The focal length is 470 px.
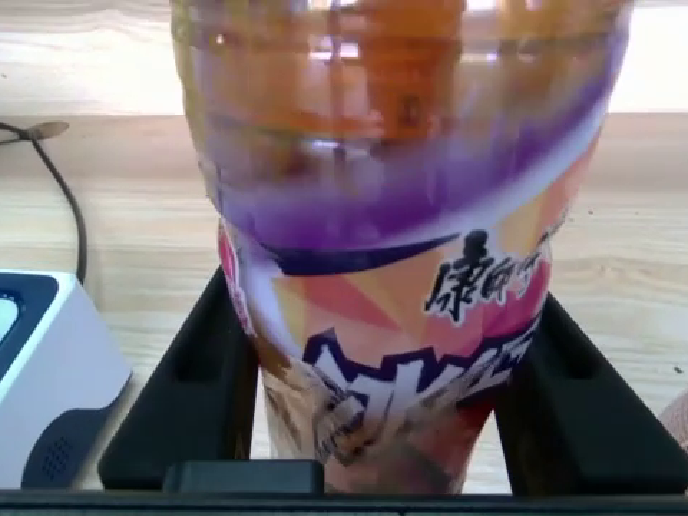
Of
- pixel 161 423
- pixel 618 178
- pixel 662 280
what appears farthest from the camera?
pixel 618 178

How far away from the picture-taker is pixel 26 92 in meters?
0.488

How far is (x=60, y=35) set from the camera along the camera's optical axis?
1.444 ft

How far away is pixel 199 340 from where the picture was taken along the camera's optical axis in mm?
89

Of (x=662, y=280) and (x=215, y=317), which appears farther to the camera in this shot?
(x=662, y=280)

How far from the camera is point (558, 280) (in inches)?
10.10

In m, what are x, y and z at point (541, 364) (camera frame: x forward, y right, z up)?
(0.083, 0.035, -0.019)

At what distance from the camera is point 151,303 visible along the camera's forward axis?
0.267 meters

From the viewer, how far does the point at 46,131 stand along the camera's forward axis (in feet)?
1.526

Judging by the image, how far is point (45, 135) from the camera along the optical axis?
0.459m

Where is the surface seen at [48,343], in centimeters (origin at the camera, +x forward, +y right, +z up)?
(16.3, -10.5, -3.0)

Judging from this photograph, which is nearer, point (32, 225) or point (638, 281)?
point (638, 281)

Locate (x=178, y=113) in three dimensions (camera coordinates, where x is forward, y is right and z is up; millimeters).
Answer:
(471, -169, 147)

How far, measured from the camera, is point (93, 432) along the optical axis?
190 millimetres

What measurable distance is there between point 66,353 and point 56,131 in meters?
0.382

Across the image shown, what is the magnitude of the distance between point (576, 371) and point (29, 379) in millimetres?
165

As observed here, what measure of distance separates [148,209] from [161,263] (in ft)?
0.220

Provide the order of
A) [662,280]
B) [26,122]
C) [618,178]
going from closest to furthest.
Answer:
1. [662,280]
2. [618,178]
3. [26,122]

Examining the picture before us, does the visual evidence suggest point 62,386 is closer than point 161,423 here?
No

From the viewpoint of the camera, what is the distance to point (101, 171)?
1.278 feet

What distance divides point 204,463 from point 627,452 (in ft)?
0.195

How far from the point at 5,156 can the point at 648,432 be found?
52.5cm
